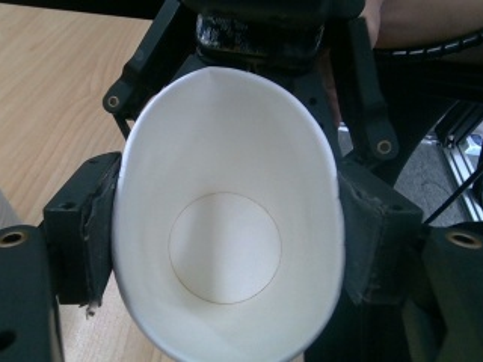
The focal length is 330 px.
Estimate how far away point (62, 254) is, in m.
0.07
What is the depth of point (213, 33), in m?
0.14
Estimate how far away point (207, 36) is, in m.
0.14
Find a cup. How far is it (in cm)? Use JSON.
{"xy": [225, 227], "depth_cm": 12.5}
